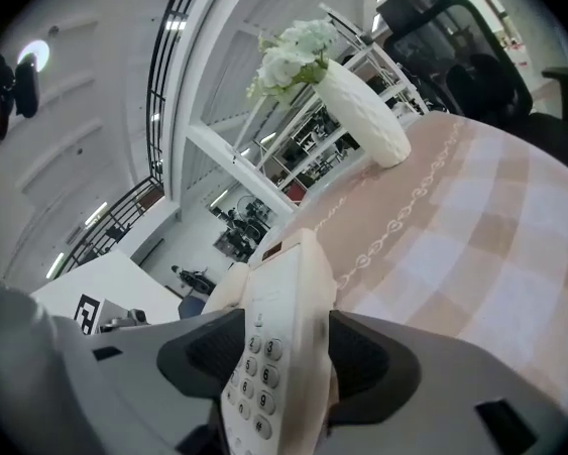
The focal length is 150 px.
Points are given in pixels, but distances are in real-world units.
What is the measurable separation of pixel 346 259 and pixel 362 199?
116mm

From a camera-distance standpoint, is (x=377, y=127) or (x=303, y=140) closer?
(x=377, y=127)

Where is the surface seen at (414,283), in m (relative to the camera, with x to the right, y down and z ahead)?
(0.094, 0.040, 0.085)

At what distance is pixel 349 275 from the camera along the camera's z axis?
144mm

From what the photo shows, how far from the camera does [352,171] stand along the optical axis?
1.119 ft

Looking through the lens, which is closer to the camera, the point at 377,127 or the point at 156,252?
the point at 377,127

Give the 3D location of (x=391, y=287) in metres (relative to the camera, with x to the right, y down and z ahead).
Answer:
(0.085, 0.046, 0.099)

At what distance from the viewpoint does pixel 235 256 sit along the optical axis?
5.026 metres

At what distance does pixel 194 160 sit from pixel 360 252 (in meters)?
3.898

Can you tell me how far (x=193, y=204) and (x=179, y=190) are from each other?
189.5 centimetres

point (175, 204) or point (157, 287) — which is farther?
point (175, 204)

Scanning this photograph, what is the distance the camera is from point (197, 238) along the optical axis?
4.505 metres

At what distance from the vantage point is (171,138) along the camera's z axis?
193.4cm

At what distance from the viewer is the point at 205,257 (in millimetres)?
4448

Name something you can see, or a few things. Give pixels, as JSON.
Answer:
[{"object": "phone", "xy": [284, 323]}]

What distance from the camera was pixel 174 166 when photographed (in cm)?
250.7

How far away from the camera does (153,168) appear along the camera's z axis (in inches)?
127.56

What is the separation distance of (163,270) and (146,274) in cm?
245.9
